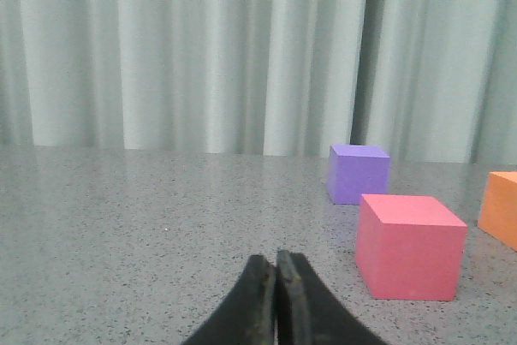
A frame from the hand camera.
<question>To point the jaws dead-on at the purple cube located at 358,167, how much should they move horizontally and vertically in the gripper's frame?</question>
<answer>Right by 3.9 in, down by 2.9 in.</answer>
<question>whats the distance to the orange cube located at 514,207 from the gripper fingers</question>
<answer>14.3 in.</answer>
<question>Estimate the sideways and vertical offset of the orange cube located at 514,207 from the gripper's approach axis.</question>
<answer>Right by 9.0 in, down by 3.4 in.</answer>
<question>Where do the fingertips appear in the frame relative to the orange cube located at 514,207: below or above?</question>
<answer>Below.</answer>
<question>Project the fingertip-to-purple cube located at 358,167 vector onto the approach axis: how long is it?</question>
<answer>14.1 in.</answer>
